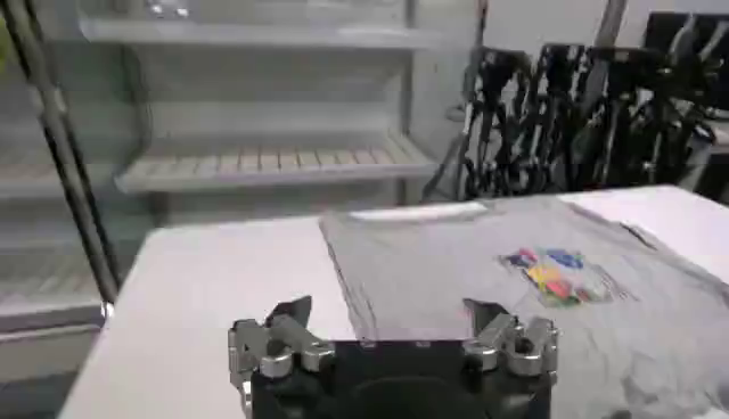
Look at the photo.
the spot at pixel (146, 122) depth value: 1258mm.
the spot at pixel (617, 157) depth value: 1472mm.
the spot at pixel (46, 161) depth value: 1060mm.
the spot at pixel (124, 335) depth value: 436mm.
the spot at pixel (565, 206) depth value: 800mm.
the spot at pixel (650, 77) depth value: 1333mm.
